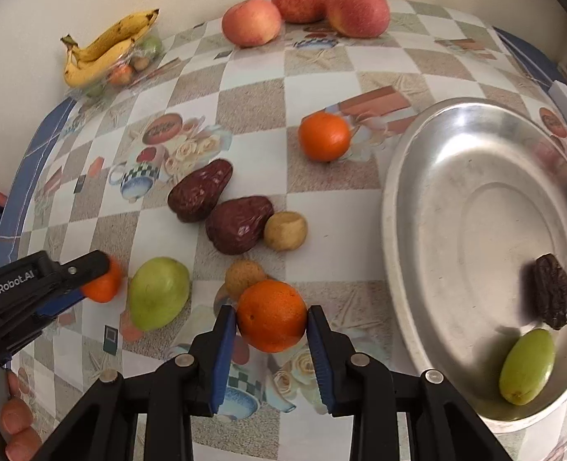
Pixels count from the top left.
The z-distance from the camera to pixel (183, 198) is 0.16 metres.
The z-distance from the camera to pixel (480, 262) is 0.13 metres.
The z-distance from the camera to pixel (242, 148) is 0.19 metres.
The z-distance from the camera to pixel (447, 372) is 0.10 metres.
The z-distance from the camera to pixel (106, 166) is 0.23 metres.
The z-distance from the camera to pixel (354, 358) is 0.08 metres.
